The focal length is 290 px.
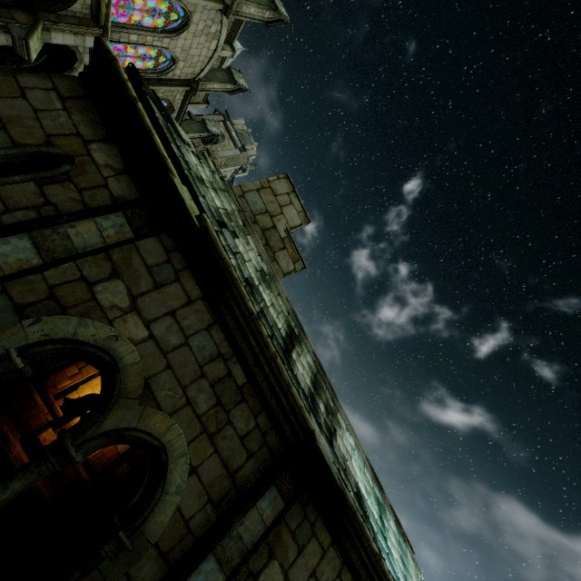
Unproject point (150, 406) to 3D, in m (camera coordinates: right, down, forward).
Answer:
(-1.49, 1.23, 3.08)

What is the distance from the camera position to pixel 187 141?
4.70 meters

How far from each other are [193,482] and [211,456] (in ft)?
0.96

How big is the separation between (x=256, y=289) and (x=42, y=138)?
312 centimetres

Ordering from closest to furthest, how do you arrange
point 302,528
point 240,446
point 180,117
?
point 240,446 < point 302,528 < point 180,117

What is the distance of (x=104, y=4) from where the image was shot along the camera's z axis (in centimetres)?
1103

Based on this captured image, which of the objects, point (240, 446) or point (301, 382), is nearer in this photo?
point (240, 446)

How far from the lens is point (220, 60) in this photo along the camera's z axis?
79.7 feet

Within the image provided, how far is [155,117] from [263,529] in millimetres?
5631

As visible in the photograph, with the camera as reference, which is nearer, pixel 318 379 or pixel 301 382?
pixel 301 382

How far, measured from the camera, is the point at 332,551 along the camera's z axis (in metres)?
3.97

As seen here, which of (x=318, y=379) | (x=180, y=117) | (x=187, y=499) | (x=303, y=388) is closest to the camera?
(x=187, y=499)

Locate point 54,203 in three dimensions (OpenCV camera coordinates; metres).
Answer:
(-2.51, -0.92, 3.08)

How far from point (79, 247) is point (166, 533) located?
10.0ft

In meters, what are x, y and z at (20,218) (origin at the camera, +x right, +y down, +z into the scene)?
(-2.69, -0.72, 2.89)

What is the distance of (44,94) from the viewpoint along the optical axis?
3244 millimetres

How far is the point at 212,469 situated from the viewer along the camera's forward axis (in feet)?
10.9

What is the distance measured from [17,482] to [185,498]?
1.48 metres

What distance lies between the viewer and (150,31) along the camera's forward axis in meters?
16.2

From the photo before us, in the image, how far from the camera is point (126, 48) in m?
23.8

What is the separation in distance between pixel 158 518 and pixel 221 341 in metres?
1.87

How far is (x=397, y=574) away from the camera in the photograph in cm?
500

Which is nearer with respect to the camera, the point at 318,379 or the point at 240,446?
the point at 240,446
